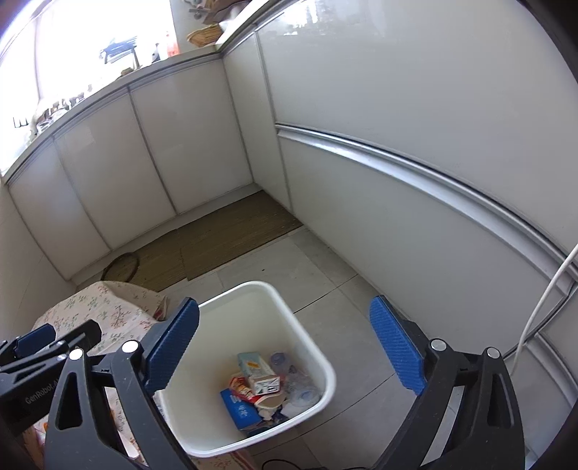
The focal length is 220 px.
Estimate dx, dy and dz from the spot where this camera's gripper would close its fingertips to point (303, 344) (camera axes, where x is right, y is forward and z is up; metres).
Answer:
(0.023, 0.127, -0.094)

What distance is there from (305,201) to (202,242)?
0.494m

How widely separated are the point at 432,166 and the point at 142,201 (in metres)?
1.022

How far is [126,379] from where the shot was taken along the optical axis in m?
0.045

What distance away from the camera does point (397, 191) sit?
313 mm

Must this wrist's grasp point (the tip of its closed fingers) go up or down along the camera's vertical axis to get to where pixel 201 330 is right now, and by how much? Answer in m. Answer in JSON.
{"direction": "down", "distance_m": 0.116}

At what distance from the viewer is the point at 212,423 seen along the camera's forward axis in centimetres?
27.1

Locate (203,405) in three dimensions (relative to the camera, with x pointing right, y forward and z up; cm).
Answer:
(-14.6, 30.0, -29.9)

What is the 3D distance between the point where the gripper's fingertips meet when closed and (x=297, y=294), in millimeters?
516

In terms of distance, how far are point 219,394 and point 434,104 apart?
62.8 cm

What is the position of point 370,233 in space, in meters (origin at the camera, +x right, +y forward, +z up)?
(0.174, 0.427, 0.011)

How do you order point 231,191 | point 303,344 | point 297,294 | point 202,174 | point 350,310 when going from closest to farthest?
1. point 303,344
2. point 350,310
3. point 297,294
4. point 202,174
5. point 231,191

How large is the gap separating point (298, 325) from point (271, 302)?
7.4 centimetres

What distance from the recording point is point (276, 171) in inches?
29.17

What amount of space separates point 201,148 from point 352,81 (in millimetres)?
756

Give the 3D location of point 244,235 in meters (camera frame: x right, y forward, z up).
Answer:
(-0.161, 0.883, 0.017)

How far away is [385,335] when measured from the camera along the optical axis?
8.6cm

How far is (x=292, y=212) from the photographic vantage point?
2.571 ft

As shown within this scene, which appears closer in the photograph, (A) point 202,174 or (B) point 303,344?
(B) point 303,344

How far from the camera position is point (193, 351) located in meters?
0.345

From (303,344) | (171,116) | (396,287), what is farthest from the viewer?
(171,116)

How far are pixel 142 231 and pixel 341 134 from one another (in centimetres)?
95.9

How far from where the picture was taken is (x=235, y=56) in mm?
563

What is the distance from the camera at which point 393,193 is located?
0.321 meters

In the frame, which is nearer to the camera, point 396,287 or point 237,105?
point 396,287

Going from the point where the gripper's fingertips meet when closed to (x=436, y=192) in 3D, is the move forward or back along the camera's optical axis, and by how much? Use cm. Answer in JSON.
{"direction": "forward", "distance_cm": 11.3}
